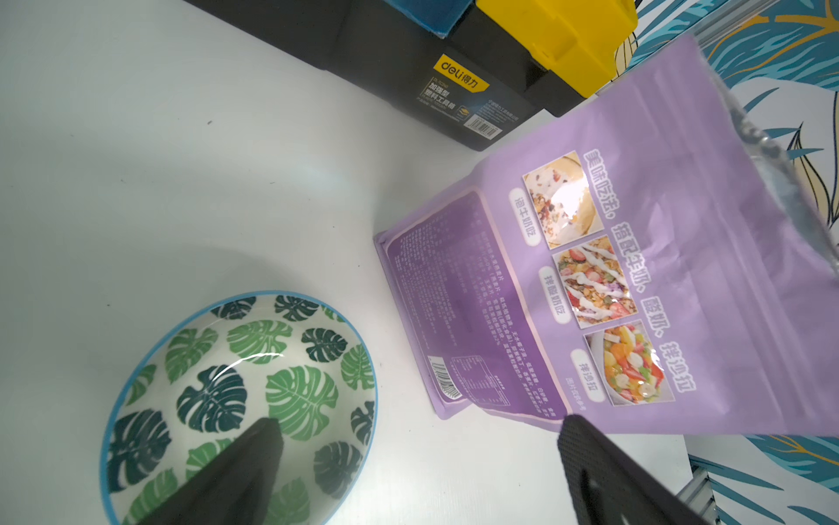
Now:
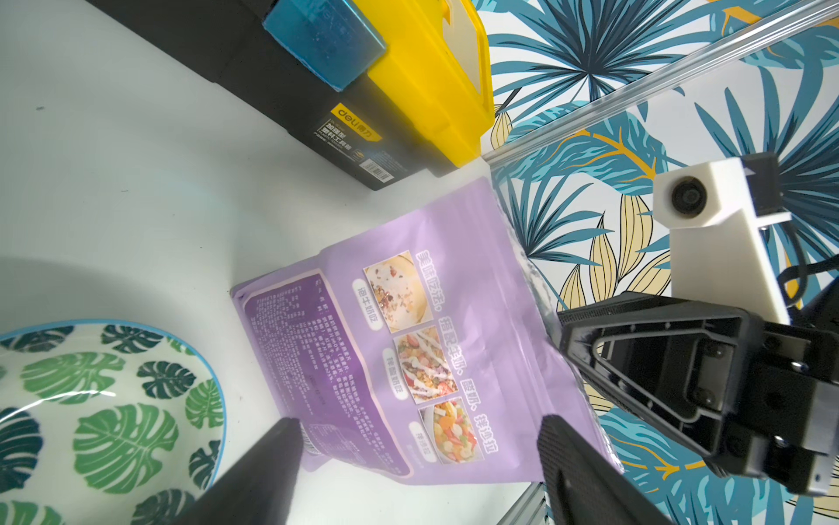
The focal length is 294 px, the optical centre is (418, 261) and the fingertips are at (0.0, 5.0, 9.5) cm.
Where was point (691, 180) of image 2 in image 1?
out of view
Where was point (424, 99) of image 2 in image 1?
[543, 15]
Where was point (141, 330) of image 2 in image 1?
[302, 300]
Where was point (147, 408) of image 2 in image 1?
[311, 370]
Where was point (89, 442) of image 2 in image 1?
[276, 396]
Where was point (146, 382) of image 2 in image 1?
[309, 347]
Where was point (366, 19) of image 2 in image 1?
out of view
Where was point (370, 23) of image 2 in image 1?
out of view
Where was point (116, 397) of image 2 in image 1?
[289, 359]
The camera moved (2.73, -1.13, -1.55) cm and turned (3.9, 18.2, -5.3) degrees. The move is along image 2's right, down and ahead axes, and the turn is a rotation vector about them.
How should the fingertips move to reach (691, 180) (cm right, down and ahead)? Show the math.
Match in image 1: out of view, so can't triangulate
Estimated depth ≈ 16.3 cm
Right of the camera ≈ 15.2 cm
Down from the camera ≈ -4.2 cm
From the fingertips = (right, down, depth) − fingertips = (15.2, -4.2, 16.3) − (0.0, 5.0, 9.5) = (15.2, -9.2, 6.8) cm
Would the fingertips close on that exact spot? no
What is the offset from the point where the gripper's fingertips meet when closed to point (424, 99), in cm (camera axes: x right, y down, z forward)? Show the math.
Match in image 1: (543, 15)
Lens distortion: small
With the camera's turn undone = (543, 15) rotated by (-3.9, -18.2, 5.3) degrees = (458, 72)
Parallax in x = 458 − 424 = 34 px
Pixels from centre = 458 − 418 = 40 px
Depth = (focal length × move right − pixels from centre × move ahead) / parallax = (294 × 2.73 − 40 × (-1.55)) / 34 = (802.62 − (-62)) / 34 = 864.62 / 34 = 25.4 cm
Right of the camera ≈ 0.5 cm
Down from the camera ≈ -13.1 cm
From the fingertips = (right, down, depth) − fingertips = (0.5, -13.1, 25.4) − (0.0, 5.0, 9.5) = (0.5, -18.1, 15.9) cm
Would the fingertips close on that exact spot? no
